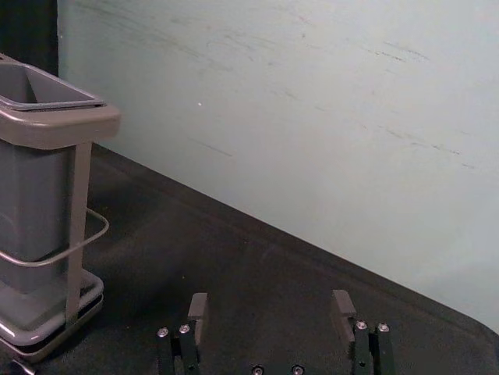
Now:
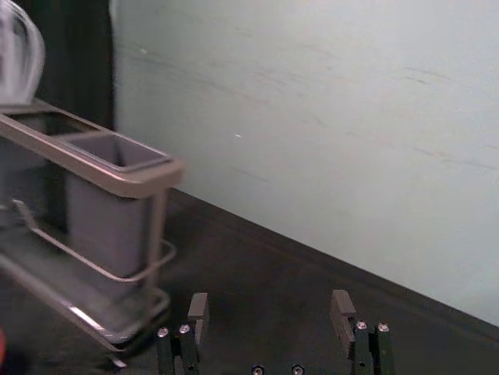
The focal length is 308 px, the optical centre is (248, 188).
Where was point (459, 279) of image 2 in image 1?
[414, 262]
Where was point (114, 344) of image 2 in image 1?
[20, 347]
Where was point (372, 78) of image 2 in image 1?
[347, 51]
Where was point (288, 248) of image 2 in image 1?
[251, 227]
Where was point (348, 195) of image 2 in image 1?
[313, 175]
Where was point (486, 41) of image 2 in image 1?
[464, 21]
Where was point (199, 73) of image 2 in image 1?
[159, 30]
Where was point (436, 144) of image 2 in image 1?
[405, 126]
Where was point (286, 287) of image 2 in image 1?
[247, 271]
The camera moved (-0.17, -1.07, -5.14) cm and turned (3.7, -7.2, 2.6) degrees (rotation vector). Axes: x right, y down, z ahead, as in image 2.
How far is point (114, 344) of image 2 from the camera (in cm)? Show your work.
In image 1: (20, 347)
Lens distortion: small
Corrected for the turn = (20, 347) rotated by (-3.7, 7.2, -2.6) degrees = (76, 368)
Shift in x = 76 - 114 = -38 px
Pixels from centre = 76 - 248 = -172 px
Depth = (focal length * move right - pixels from centre * move ahead) / shift = (308 * (-0.17) - (-172) * (-5.14)) / (-38) = (-52.36 - 884.08) / (-38) = -936.44 / (-38) = 24.6 cm
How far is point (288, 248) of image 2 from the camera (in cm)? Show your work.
In image 1: (251, 227)
Lens distortion: small
Corrected for the turn = (251, 227) rotated by (-3.7, 7.2, -2.6) degrees = (292, 247)
Shift in x = 292 - 288 = 4 px, too small to triangulate
Depth by eye ≈ 45.3 cm
